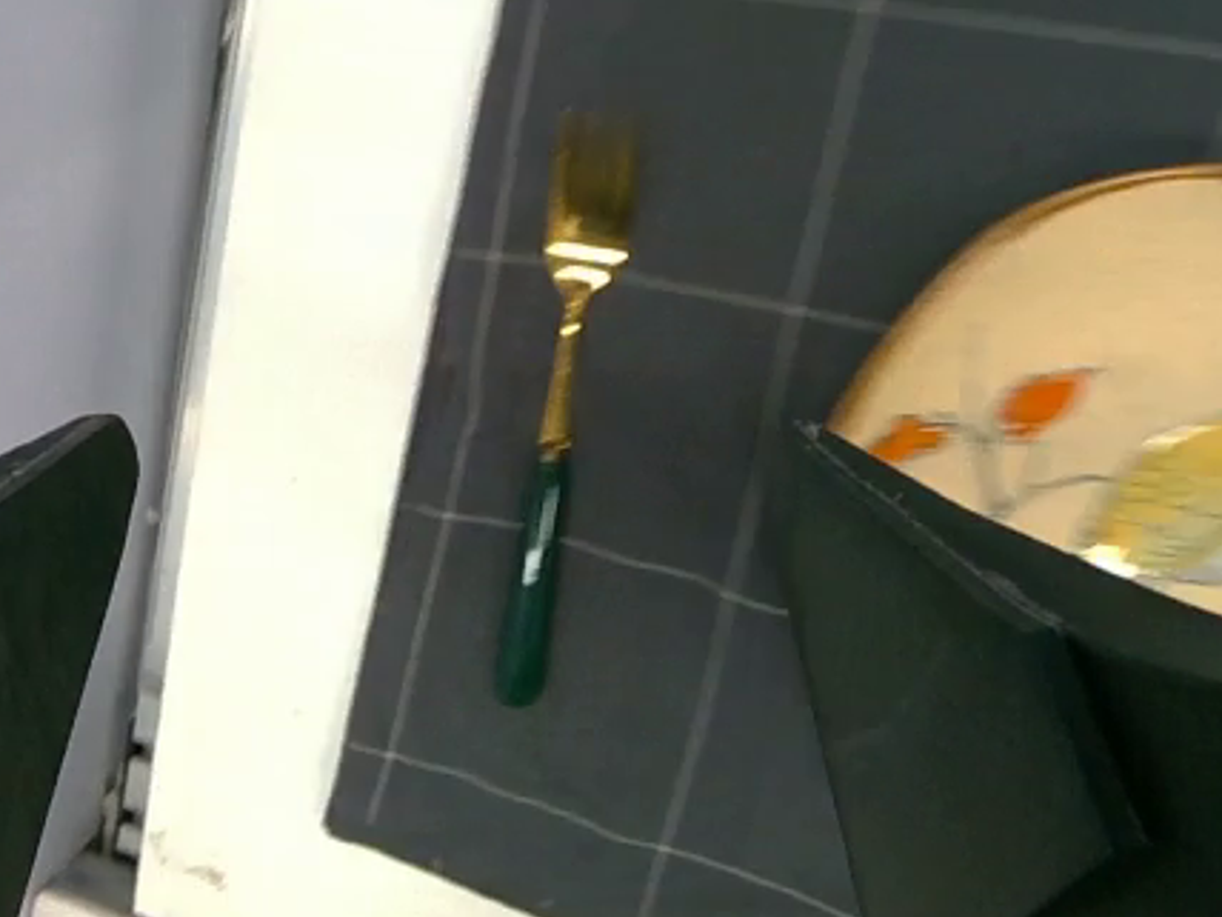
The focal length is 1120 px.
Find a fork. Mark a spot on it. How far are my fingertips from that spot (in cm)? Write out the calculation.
Where the fingertips would meet: at (449, 439), depth ≈ 14.9 cm
Fork: at (558, 435), depth ≈ 35.1 cm
Ahead = object depth - fingertip depth = 35.1 - 14.9 = 20.2 cm
Right of the fingertips ≈ 2.7 cm
Down from the fingertips ≈ 2.2 cm
Straight-line distance = sqrt(ahead^2 + right^2 + down^2) = sqrt(20.2^2 + 2.7^2 + 2.2^2) = 20.5 cm
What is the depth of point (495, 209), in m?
0.351
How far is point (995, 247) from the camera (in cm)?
29.2
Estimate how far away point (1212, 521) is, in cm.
29.4
